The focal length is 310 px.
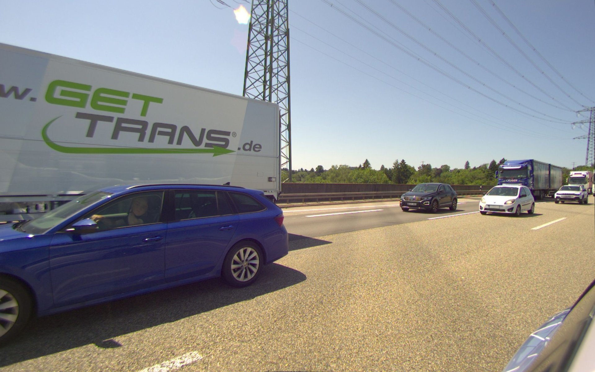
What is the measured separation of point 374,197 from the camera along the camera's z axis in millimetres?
26424

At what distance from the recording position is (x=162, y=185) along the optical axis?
397 cm

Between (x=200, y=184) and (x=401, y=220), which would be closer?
(x=200, y=184)

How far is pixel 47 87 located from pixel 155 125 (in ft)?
6.08

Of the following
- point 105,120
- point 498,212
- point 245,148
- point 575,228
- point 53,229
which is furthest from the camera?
point 498,212

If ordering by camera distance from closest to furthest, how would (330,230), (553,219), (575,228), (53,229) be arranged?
(53,229), (330,230), (575,228), (553,219)

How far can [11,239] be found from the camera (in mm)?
2866

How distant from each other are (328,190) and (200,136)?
1683cm

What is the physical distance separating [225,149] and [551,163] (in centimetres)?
4096

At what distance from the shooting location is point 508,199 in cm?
1454

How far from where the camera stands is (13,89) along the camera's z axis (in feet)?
16.7

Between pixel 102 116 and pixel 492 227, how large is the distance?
11726 millimetres

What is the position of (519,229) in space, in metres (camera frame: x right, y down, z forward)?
(7.43, 1.48, 10.12)

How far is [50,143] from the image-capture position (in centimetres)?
539

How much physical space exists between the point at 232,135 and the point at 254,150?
2.32 feet

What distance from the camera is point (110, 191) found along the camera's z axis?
3.68 meters

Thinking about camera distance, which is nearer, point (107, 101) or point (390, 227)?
point (107, 101)

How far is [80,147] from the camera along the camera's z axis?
5681mm

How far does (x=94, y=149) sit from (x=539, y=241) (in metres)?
10.5

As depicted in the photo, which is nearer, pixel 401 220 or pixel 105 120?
pixel 105 120

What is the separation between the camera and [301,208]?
17.9 m

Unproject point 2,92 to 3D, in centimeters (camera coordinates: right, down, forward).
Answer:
(-473, -140, 499)

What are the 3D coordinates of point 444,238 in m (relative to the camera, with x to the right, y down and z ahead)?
(4.12, 1.46, 8.37)
